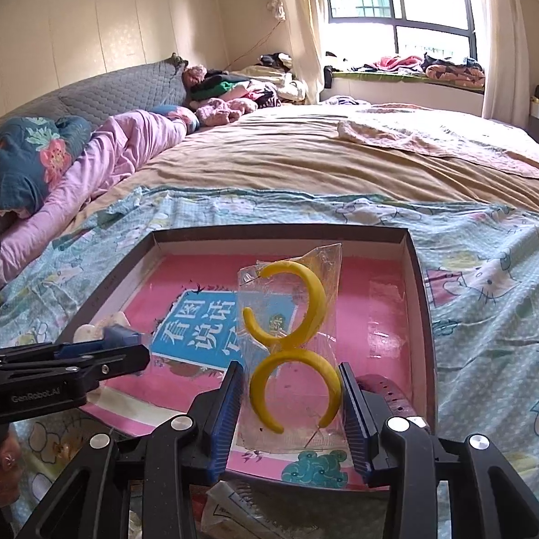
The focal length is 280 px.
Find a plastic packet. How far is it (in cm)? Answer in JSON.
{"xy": [272, 306], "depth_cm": 11.9}
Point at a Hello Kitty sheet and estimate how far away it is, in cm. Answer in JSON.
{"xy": [526, 312], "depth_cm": 18.1}
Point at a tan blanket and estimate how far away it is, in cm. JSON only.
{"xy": [290, 147], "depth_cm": 64.4}
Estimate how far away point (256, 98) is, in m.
1.57
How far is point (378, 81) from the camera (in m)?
1.89
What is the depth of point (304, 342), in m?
0.11
